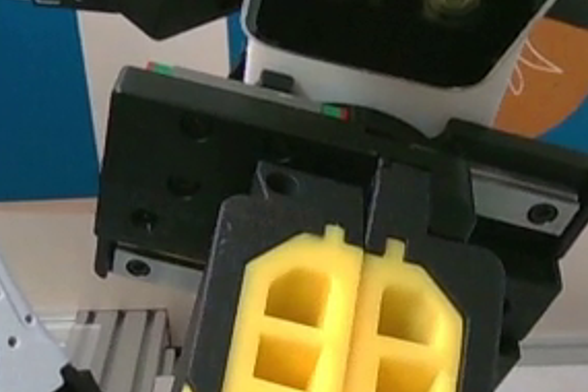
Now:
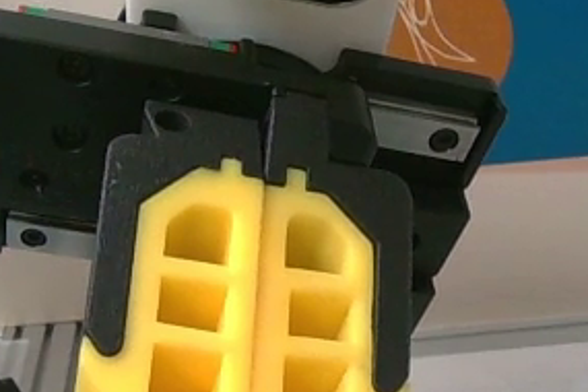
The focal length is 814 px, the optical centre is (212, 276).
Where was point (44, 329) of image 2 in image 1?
[116, 315]
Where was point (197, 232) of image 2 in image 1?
[296, 293]
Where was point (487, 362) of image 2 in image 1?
[556, 376]
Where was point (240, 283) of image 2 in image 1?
[333, 346]
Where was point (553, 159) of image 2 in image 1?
out of view
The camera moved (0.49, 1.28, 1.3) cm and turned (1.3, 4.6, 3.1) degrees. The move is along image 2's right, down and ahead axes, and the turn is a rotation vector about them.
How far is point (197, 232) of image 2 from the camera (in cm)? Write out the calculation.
Same point in image 1: (296, 293)
Lens distortion: small
Corrected for the turn = (296, 293) rotated by (-1.3, -4.6, -3.1) degrees = (232, 309)
Disparity in y = 309 − 232 = 77 px
Pixels from centre = 309 − 276 = 33 px
Depth = (focal length × move down − pixels from centre × move ahead) ÷ disparity = (814 × 1.28 − 33 × 1.3) ÷ 77 = (1041.92 − 42.9) ÷ 77 = 999.02 ÷ 77 = 13.0 cm
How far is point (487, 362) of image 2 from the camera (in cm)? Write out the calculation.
Same point in image 1: (556, 376)
Lens distortion: small
Corrected for the turn = (556, 376) rotated by (-1.3, -4.6, -3.1) degrees = (487, 375)
Disparity in y = 375 − 362 = 13 px
Pixels from centre = 375 − 276 = 99 px
Depth = (focal length × move down − pixels from centre × move ahead) ÷ disparity = (814 × 1.28 − 99 × 1.3) ÷ 13 = (1041.92 − 128.7) ÷ 13 = 913.22 ÷ 13 = 70.2 cm
